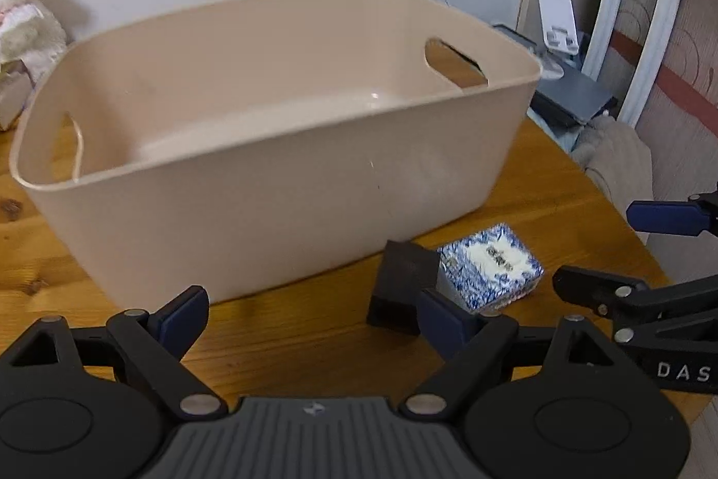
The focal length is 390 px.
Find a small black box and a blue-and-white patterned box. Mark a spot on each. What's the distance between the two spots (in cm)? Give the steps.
Small black box: at (404, 277), depth ~ 19.5 cm
Blue-and-white patterned box: at (494, 266), depth ~ 20.8 cm
Difference in the image plane ~ 6.0 cm
Depth difference = 20.8 - 19.5 = 1.3 cm
Straight-line distance = sqrt(difference in the image plane**2 + depth difference**2) = sqrt(6.0**2 + 1.3**2) = 6.1 cm
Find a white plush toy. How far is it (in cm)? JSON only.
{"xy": [15, 14], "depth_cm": 36.8}
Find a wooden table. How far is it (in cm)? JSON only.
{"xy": [4, 287], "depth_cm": 21.3}
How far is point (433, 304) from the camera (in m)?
0.12
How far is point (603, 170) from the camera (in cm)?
42.5
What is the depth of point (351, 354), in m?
0.19
